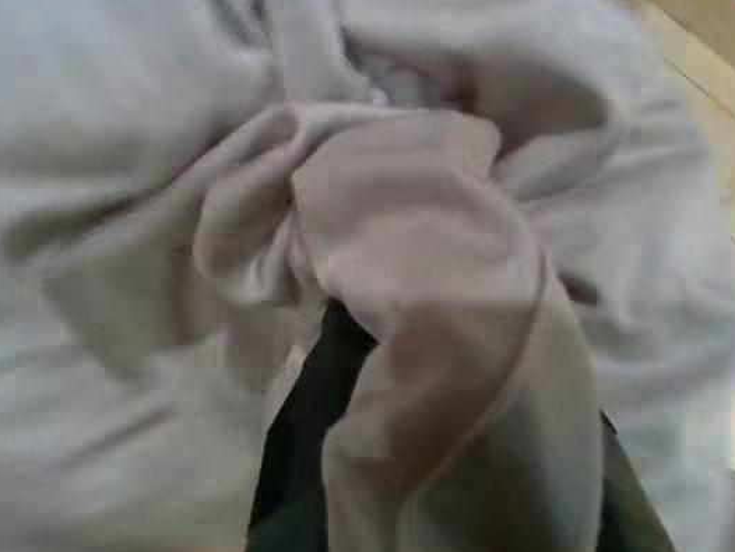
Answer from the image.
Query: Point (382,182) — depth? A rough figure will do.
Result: About 0.07 m.
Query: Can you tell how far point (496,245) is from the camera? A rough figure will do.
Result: About 0.06 m.
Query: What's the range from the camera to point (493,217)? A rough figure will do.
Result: About 0.06 m.
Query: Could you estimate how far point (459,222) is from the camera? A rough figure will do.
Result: About 0.06 m.
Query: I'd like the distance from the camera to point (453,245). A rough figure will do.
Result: About 0.06 m.
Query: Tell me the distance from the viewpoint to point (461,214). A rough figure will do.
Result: About 0.06 m.
